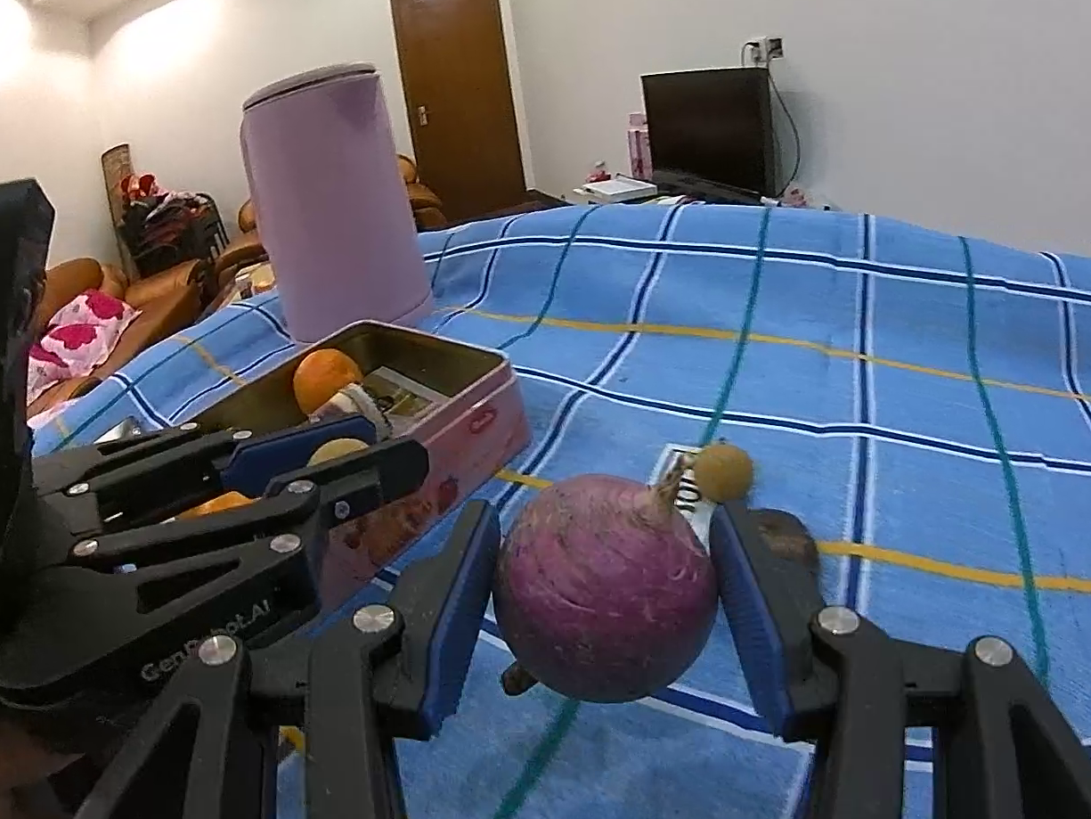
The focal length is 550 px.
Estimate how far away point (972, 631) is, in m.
0.145
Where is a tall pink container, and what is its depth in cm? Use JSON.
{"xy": [320, 154], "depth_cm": 35.3}
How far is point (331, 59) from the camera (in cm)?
337.9
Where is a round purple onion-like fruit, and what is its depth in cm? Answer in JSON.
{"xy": [606, 593], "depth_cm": 9.3}
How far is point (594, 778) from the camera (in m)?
0.129
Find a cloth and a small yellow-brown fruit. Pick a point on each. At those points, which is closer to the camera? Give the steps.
Cloth: pixel (953, 407), depth ≈ 25.8 cm
Small yellow-brown fruit: pixel (720, 468), depth ≈ 22.5 cm
Compare the depths: 22.5 < 25.8
Closer: small yellow-brown fruit
